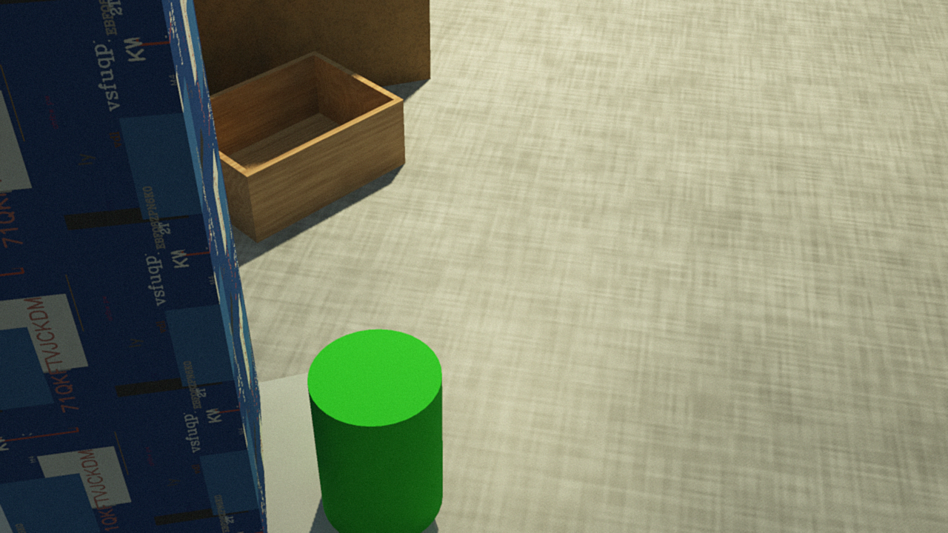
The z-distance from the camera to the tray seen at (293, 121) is 66.6 centimeters.
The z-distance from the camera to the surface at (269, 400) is 36.2 centimeters.
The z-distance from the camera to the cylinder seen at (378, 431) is 28.4 centimeters.
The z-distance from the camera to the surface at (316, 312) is 53.8 centimeters.
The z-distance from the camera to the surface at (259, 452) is 32.5 centimeters.
